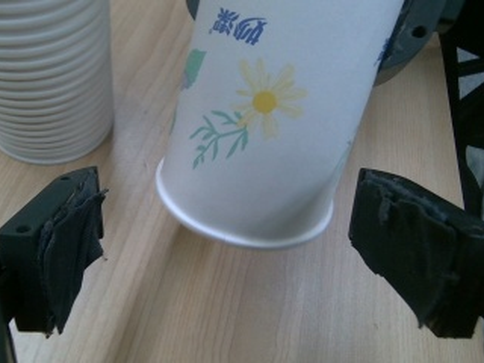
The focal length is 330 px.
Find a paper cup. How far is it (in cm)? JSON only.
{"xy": [286, 56], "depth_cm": 8.4}
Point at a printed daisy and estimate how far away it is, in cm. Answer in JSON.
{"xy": [273, 94], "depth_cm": 8.8}
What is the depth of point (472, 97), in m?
0.338
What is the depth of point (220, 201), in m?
0.103
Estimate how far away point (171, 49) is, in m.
0.241
